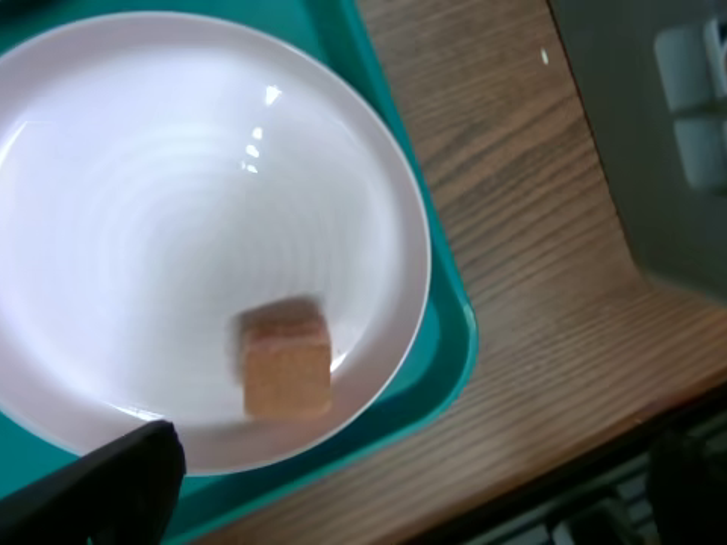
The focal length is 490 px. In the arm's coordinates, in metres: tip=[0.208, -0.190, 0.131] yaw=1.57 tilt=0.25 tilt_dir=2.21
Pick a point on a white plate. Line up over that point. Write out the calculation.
White plate: at (174, 186)
Spot straight below the gripper: (353, 260)
Error right in the image ≈ -0.071 m
Error up in the image ≈ 0.034 m
Image right, in the arm's axes = (cos(yaw), sin(yaw)) = (cos(1.57), sin(1.57)) = (0.001, 1.000)
Image up, in the arm's axes = (-sin(yaw), cos(yaw)) = (-1.000, 0.001)
Move = error right × image right + error up × image up = -0.071 × (0.001, 1.000) + 0.034 × (-1.000, 0.001) = (-0.034, -0.071) m
Goal = tip + move = (0.208, -0.190) + (-0.034, -0.071) = (0.174, -0.261) m
Distance to move = √((-0.034)² + (-0.071)²) = 0.079 m
Already lined up (within 0.02 m)? 0.079 ≥ 0.02, so no
